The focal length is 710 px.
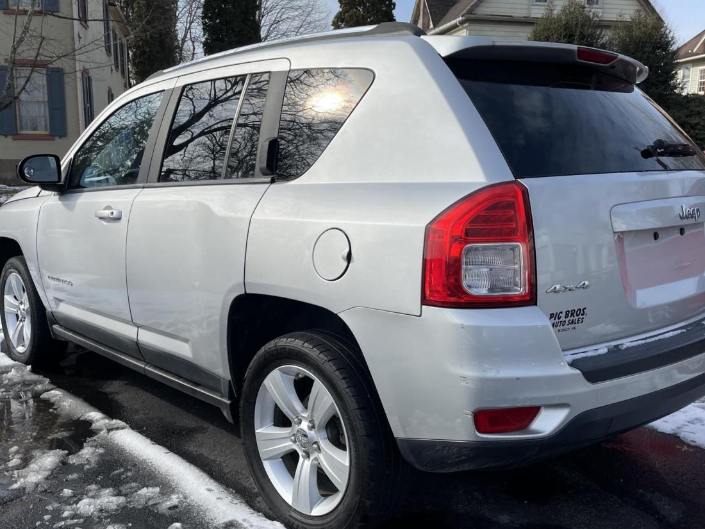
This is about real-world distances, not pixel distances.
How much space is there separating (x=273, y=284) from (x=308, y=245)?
24 cm

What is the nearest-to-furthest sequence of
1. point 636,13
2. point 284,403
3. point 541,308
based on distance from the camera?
point 541,308
point 284,403
point 636,13

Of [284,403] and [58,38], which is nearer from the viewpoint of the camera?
[284,403]

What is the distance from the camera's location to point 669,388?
250 cm

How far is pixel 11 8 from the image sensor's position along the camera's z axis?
21.2 meters

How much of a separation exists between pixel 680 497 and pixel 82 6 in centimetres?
2356

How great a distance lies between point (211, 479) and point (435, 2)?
114 feet

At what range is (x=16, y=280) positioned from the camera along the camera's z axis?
4831 millimetres

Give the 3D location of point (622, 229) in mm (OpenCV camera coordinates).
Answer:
(915, -120, 2412)

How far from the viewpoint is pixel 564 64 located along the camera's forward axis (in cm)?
271

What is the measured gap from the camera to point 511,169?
7.45 ft

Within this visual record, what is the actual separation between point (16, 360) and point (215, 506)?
8.58 ft

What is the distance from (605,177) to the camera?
2456 mm

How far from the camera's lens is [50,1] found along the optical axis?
21.2 m

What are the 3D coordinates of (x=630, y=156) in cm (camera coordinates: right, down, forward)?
(104, -41, 267)

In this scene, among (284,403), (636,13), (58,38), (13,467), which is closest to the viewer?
(284,403)

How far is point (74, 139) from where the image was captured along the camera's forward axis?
2156 centimetres

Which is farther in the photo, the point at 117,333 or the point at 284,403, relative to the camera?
the point at 117,333

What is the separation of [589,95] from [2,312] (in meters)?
4.26

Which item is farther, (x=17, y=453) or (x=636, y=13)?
(x=636, y=13)

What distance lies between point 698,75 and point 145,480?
45828 mm

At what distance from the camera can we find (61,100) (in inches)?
842

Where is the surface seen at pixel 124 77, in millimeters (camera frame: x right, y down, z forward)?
(-10516, -8583, 32673)
